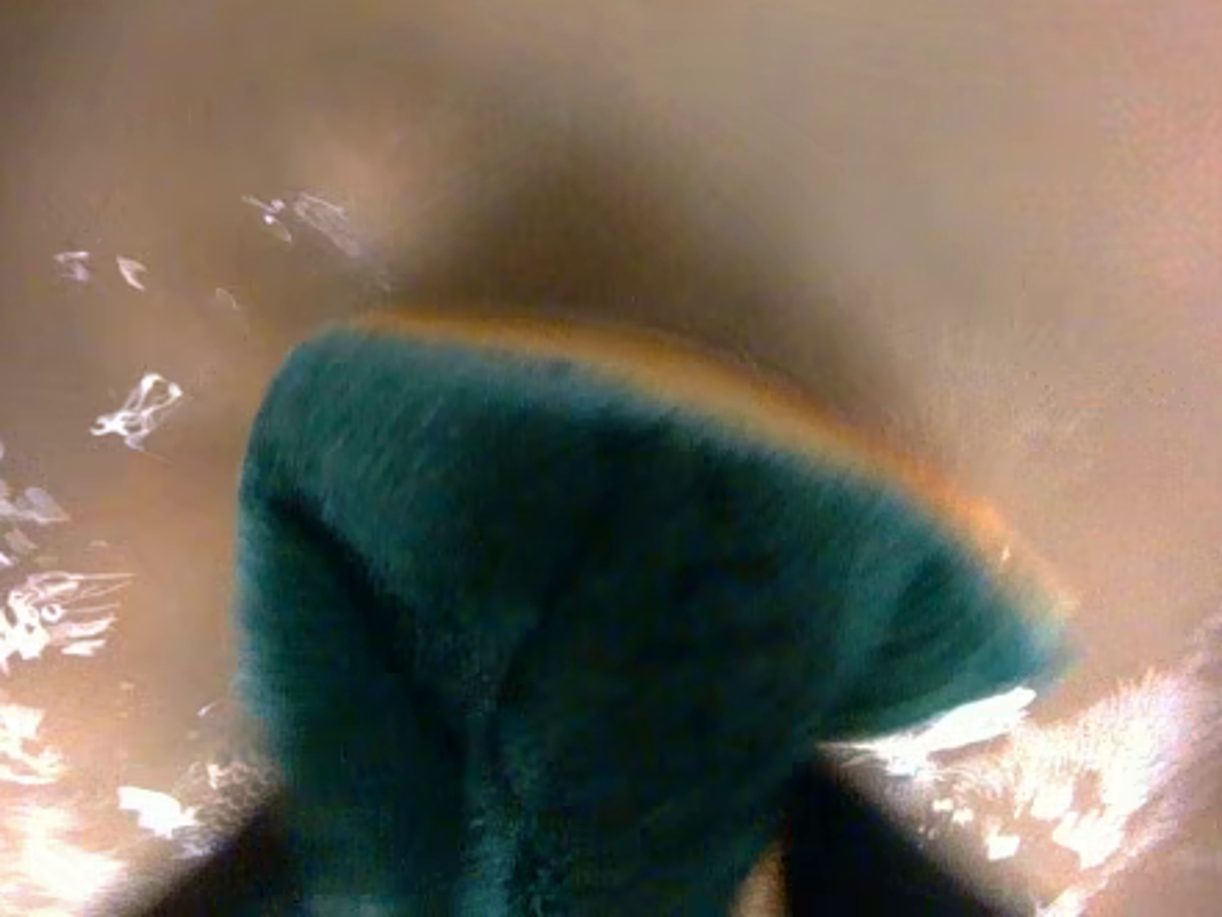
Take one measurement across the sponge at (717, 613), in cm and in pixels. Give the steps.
Physical size ≈ 8.6 cm
Edges: (242, 613), (1054, 613)
Apparent size = 1054 - 242 = 812 px
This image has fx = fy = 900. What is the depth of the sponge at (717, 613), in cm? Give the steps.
Distance = focal length × physical size / apparent size = 900 × 8.6 / 812 = 9.5 cm
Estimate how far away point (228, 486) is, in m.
0.09
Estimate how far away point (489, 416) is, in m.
0.09
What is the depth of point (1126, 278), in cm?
9.0
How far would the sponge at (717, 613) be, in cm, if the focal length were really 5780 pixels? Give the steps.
Distance = focal length × physical size / apparent size = 5780 × 8.6 / 812 = 61.2 cm
